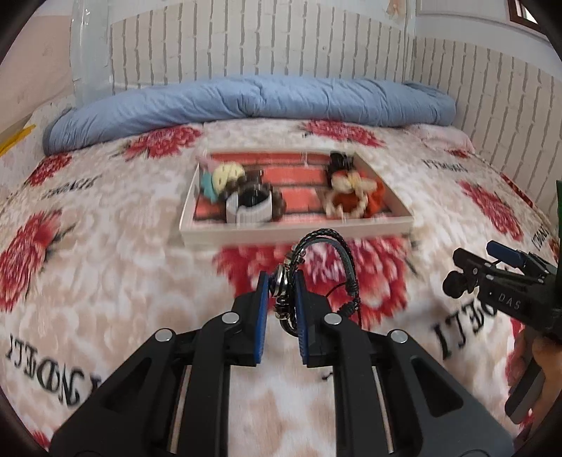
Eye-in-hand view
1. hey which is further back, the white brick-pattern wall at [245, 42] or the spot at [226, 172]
white brick-pattern wall at [245, 42]
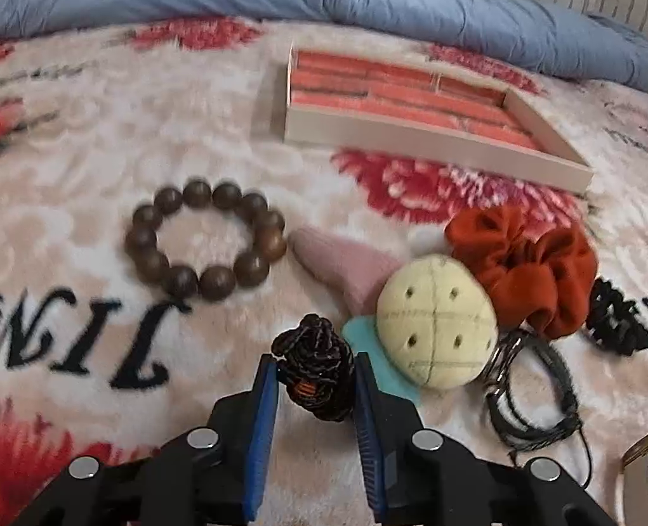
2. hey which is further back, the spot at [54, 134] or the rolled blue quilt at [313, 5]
rolled blue quilt at [313, 5]
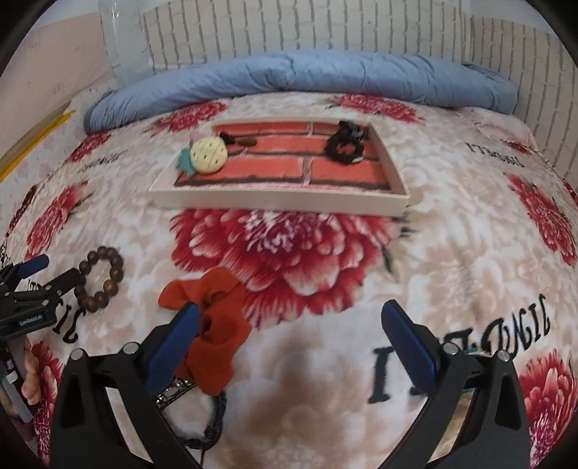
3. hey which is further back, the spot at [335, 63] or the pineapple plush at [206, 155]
spot at [335, 63]
